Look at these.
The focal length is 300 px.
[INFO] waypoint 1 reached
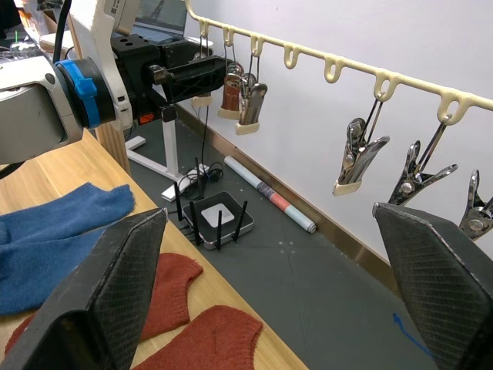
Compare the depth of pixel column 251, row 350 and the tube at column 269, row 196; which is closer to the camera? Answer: pixel column 251, row 350
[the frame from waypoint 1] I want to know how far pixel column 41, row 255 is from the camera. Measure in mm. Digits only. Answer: 345
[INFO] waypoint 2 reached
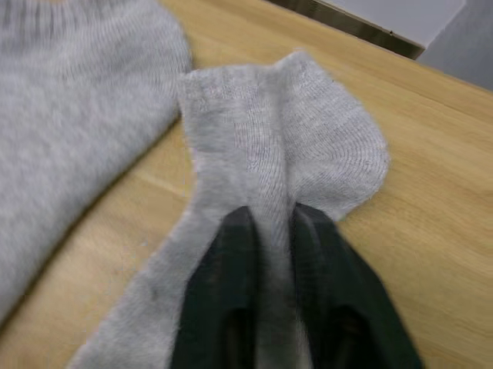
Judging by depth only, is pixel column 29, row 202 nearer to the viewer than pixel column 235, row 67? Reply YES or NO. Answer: YES.
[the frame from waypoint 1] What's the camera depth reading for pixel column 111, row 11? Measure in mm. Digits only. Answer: 194
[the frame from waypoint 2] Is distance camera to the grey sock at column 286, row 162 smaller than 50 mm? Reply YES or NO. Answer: NO.
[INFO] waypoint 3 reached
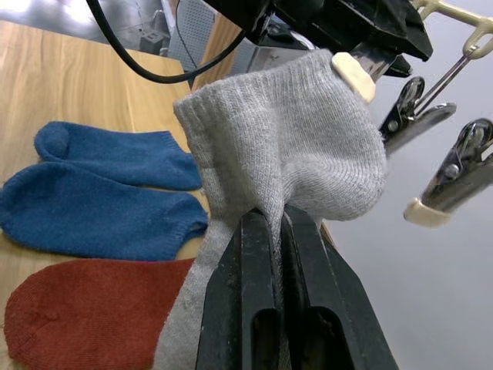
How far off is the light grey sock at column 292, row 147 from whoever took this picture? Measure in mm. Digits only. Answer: 109
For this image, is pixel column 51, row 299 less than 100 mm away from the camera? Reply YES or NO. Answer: NO.
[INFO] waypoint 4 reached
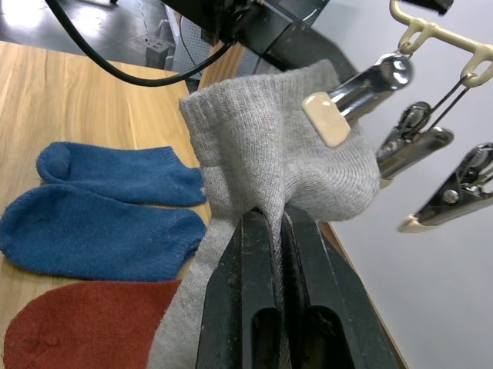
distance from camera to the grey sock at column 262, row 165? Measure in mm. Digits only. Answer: 97
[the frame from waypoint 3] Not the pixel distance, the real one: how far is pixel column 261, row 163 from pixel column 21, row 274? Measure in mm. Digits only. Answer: 220
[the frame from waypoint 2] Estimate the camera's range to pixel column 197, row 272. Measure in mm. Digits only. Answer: 74
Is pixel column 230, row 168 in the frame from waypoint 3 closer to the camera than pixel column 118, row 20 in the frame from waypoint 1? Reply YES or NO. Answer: YES.
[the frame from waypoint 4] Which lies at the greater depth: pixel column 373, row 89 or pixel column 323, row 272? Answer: pixel column 373, row 89
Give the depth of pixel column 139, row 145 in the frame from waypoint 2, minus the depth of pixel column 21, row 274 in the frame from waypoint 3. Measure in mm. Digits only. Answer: -115
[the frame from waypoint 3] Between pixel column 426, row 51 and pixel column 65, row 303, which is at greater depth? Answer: pixel column 65, row 303
